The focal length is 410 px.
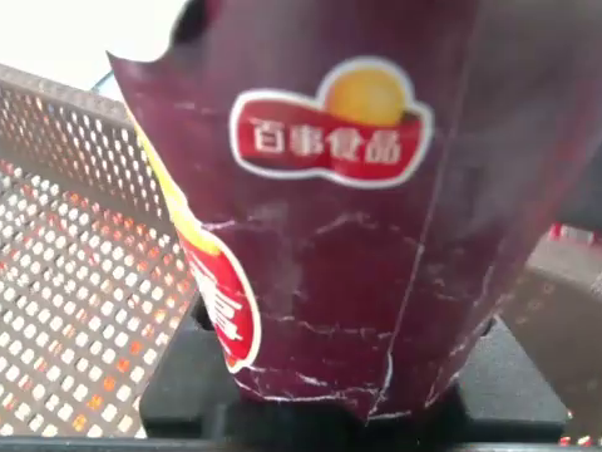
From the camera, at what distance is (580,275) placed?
16.8 cm

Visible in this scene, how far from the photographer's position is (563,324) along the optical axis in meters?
0.175

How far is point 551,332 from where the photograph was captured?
0.593 ft

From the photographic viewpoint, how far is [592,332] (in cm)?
16.4

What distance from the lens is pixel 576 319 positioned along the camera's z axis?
0.170 meters

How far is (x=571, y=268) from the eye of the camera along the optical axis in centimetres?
17.1

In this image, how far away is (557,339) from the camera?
0.178 meters

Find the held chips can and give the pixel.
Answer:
(369, 226)
